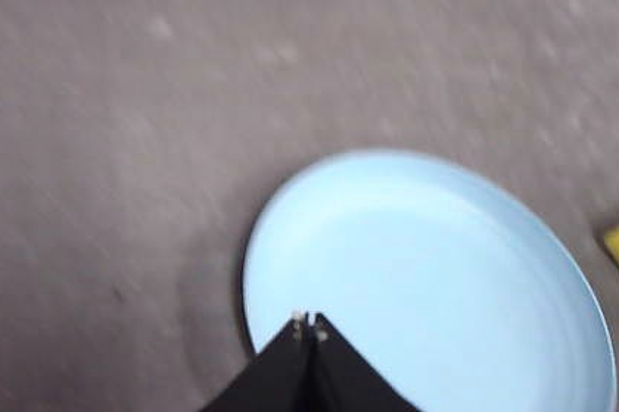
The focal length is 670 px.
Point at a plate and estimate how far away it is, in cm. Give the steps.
Pixel: (442, 280)
Endpoints: (261, 212), (615, 380)
Span in pixels = √((615 − 261)² + (380 − 212)²) = 392 px
Real span ≈ 20.6 cm
Depth = focal length × real span ÷ span in pixels = 670 × 20.6 ÷ 392 = 35.2 cm
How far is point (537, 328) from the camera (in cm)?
36.9
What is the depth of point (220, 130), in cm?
39.9
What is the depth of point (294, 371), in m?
0.105
